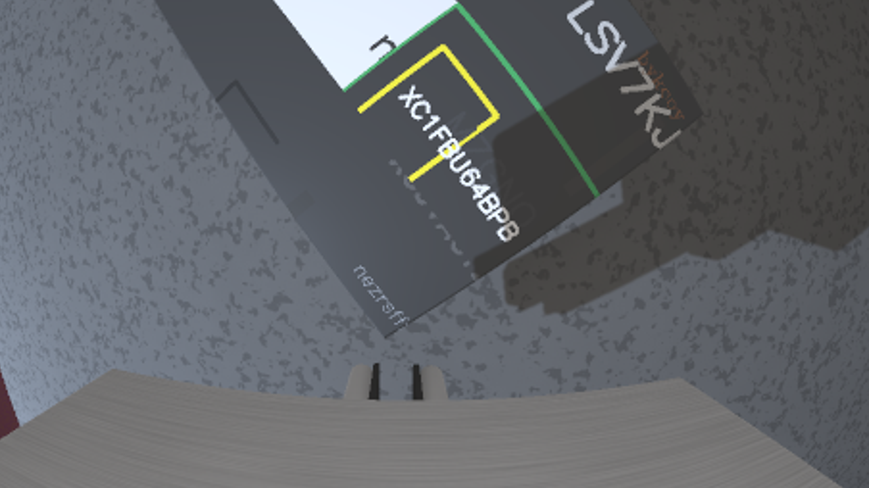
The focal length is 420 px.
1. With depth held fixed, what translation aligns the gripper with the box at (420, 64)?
0.6 cm to the right and 9.2 cm up should do it.
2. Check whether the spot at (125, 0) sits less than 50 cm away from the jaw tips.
Yes
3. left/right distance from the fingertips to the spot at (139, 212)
About 12.4 cm to the left.
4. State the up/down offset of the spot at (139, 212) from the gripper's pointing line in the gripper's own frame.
5.4 cm up relative to the gripper axis.
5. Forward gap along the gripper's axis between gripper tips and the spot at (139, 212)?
5.1 cm along the approach axis.
